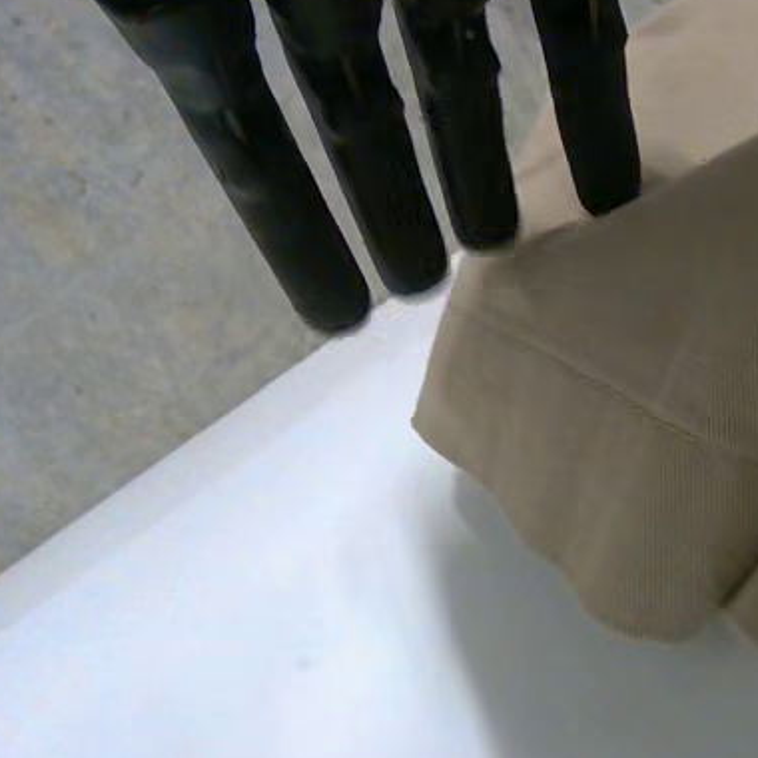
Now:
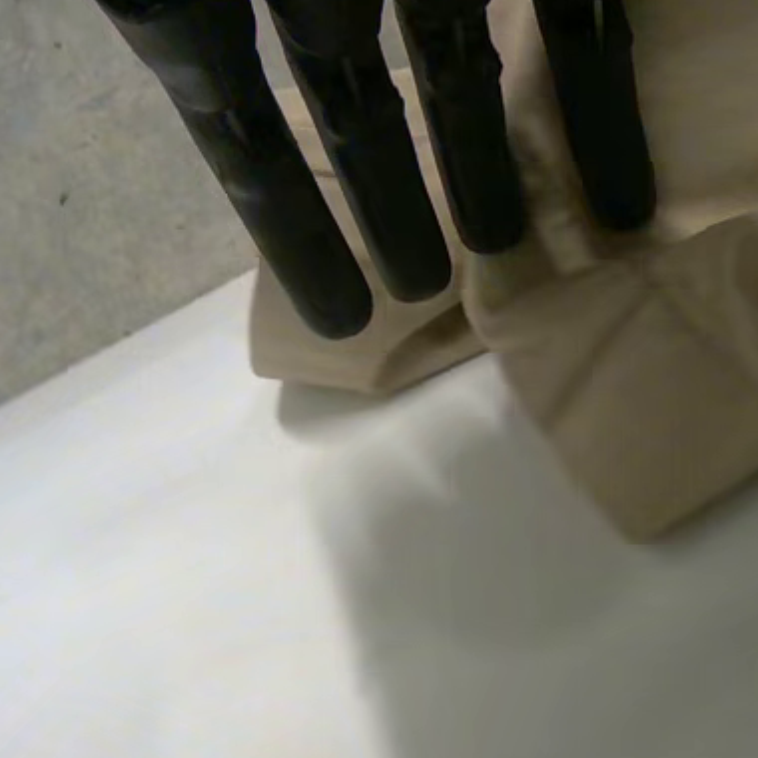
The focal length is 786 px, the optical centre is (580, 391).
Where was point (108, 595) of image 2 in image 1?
[365, 634]
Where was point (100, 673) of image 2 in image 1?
[378, 728]
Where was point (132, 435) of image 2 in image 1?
[348, 453]
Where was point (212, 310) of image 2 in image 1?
[401, 314]
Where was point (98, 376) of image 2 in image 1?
[297, 392]
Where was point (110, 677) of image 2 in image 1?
[391, 733]
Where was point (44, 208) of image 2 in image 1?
[232, 224]
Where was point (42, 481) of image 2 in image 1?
[264, 507]
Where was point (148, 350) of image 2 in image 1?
[343, 361]
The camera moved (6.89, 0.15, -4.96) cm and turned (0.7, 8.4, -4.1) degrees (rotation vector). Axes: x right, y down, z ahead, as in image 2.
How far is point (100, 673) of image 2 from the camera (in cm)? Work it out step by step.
Match in image 1: (378, 728)
Lens distortion: small
Without the rotation = (378, 728) rotated by (-0.7, -8.4, 4.1) degrees = (222, 737)
Parallax in x = 222 - 100 = 122 px
Pixels from centre = 222 - 580 = -358 px
Depth = (focal length * move right - pixels from centre * move ahead) / parallax = (786 * 6.89 - (-358) * (-4.96)) / 122 = (5415.54 - 1775.68) / 122 = 3639.86 / 122 = 29.8 cm
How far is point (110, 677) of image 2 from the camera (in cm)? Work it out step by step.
Match in image 1: (391, 733)
Lens distortion: small
Without the rotation = (391, 733) rotated by (-0.7, -8.4, 4.1) degrees = (236, 743)
Parallax in x = 236 - 110 = 126 px
Pixels from centre = 236 - 580 = -344 px
Depth = (focal length * move right - pixels from centre * move ahead) / parallax = (786 * 6.89 - (-344) * (-4.96)) / 126 = (5415.54 - 1706.24) / 126 = 3709.3 / 126 = 29.4 cm
